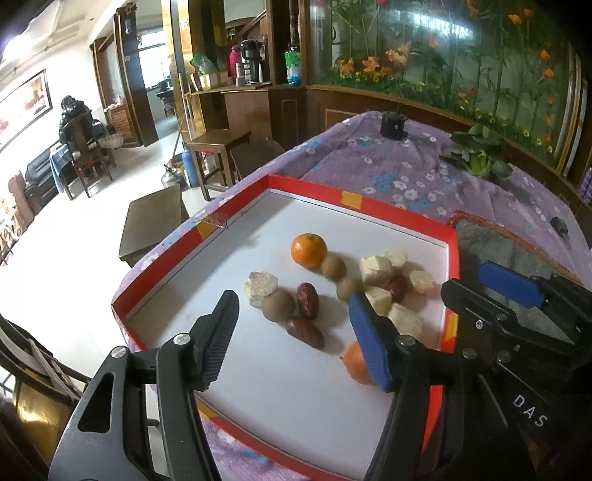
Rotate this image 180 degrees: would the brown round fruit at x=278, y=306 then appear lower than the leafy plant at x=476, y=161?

no

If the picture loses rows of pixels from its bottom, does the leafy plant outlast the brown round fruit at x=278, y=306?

yes

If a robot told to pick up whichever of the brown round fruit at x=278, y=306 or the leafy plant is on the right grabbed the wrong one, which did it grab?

the brown round fruit

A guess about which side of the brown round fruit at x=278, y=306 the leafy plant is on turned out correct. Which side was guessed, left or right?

right

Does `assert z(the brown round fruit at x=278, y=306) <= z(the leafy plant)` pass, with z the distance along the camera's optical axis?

yes

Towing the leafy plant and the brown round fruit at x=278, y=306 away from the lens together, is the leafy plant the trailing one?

no

